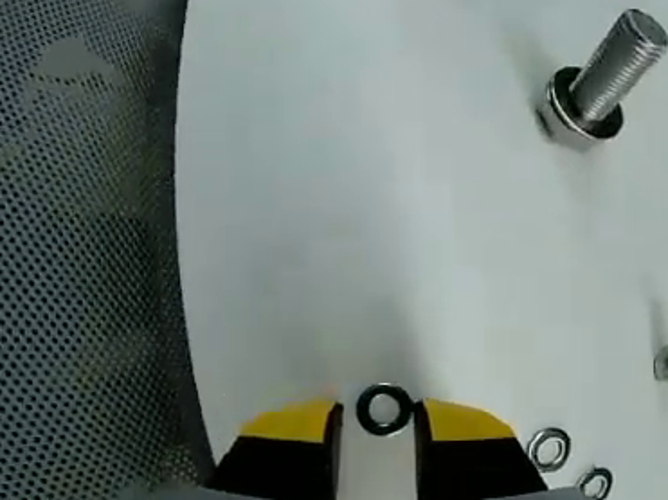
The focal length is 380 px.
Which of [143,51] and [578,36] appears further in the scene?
[143,51]

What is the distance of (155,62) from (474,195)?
17.7cm

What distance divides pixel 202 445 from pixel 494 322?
12.3cm

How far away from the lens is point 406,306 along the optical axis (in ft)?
0.427

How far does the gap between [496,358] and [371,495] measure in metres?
0.068

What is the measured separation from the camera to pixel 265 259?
13.9 centimetres

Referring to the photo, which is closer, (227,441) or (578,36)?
(227,441)

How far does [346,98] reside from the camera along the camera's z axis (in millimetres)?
150

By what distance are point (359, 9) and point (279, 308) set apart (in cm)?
14.5

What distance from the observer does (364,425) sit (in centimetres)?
12.3

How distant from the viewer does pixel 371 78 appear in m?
0.151

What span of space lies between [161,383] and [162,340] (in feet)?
0.061

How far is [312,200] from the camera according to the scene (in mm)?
141

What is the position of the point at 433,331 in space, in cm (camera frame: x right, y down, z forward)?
(3.4, 2.9, 12.7)

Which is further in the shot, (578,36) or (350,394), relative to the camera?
(578,36)

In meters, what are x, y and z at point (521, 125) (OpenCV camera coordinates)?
(0.078, -0.053, 0.140)

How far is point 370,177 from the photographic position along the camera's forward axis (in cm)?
14.1

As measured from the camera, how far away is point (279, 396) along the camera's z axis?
0.420ft

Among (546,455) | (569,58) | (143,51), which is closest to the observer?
(546,455)

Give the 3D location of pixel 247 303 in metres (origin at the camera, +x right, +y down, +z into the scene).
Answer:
(-0.032, 0.019, 0.136)

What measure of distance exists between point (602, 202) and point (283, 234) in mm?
132

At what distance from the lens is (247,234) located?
0.141m

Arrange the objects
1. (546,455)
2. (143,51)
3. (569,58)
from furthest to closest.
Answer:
(143,51)
(569,58)
(546,455)
